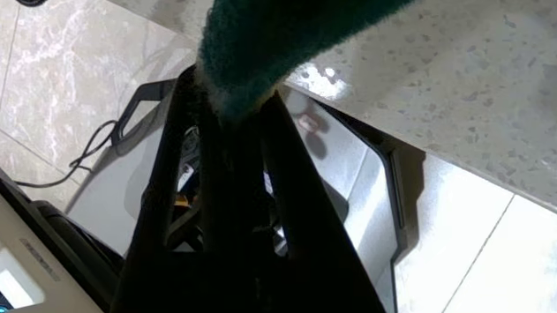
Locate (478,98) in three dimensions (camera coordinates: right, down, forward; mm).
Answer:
(76, -23, 241)

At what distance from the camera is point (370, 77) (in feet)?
0.837

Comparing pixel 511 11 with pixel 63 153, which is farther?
pixel 63 153

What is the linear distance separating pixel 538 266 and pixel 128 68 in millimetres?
907

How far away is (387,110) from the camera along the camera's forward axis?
25.6 cm

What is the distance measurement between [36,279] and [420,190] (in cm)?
92.3

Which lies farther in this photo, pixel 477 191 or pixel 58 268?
pixel 477 191

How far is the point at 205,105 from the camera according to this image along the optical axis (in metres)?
0.116

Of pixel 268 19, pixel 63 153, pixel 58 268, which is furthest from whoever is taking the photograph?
pixel 63 153

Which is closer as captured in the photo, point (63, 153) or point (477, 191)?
point (477, 191)

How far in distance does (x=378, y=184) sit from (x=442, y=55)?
0.795 m

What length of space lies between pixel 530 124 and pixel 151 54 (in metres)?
1.120

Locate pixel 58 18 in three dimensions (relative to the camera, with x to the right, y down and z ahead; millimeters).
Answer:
(-542, -340, 1325)

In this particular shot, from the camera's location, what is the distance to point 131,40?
1273mm

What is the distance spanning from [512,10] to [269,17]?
15.2cm

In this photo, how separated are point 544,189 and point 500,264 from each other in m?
0.978

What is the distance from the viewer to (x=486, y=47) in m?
0.234

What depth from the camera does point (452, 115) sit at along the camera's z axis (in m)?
0.246

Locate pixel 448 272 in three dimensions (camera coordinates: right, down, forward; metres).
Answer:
(0.311, 0.218, 1.187)

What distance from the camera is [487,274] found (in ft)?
3.831

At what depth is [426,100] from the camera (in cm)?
24.8

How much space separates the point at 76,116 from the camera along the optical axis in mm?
1368

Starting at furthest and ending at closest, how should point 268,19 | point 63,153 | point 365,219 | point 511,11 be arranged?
point 63,153 → point 365,219 → point 511,11 → point 268,19
